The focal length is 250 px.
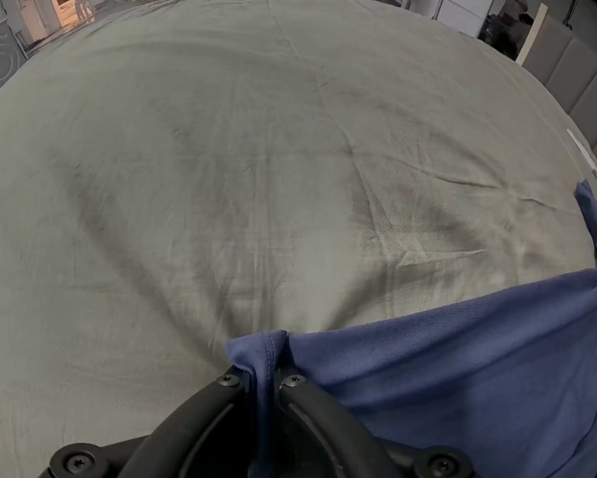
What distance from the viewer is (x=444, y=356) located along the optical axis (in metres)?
0.12

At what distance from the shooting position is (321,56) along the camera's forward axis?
0.24m

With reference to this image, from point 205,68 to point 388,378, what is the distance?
30.6 centimetres

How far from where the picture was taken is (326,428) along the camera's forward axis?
6.0 centimetres

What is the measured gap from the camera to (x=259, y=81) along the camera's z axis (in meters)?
0.20

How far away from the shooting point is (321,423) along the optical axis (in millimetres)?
62

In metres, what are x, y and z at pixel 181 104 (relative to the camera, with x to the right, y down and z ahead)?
(-0.094, -0.116, 0.174)

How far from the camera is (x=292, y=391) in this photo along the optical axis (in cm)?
7.7

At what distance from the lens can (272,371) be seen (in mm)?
88

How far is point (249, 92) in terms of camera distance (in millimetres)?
188

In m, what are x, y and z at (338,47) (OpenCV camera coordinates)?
(0.064, -0.260, 0.272)

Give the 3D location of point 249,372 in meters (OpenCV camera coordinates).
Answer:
(-0.019, 0.054, 0.089)

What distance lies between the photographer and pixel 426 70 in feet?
0.94
